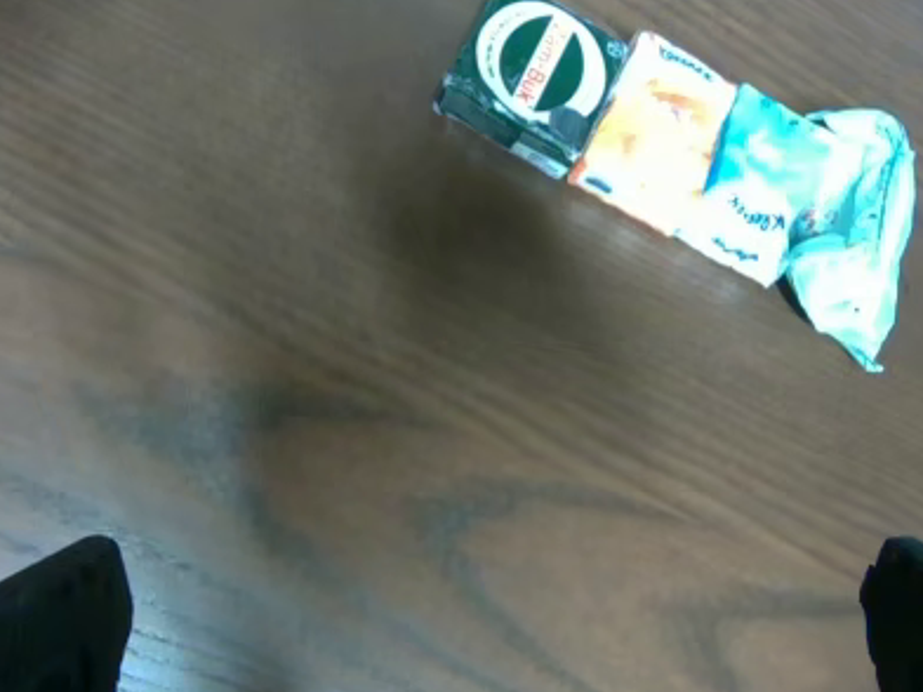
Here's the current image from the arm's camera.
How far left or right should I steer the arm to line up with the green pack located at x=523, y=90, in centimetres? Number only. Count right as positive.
1.3
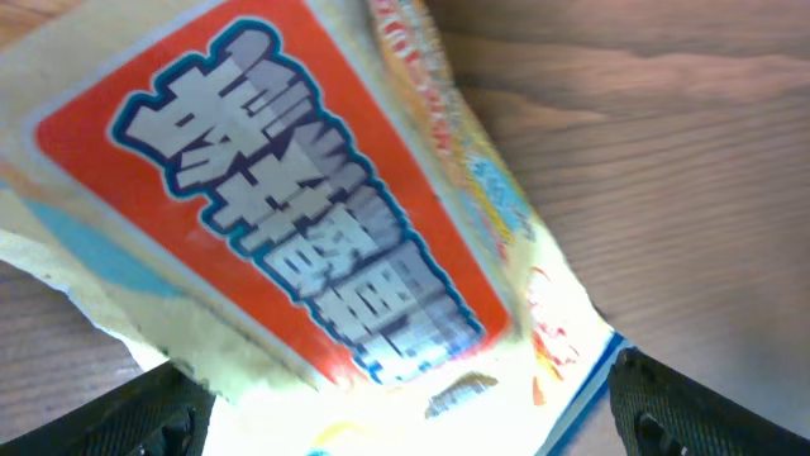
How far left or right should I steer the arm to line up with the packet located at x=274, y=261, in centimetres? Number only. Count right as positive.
-2.3
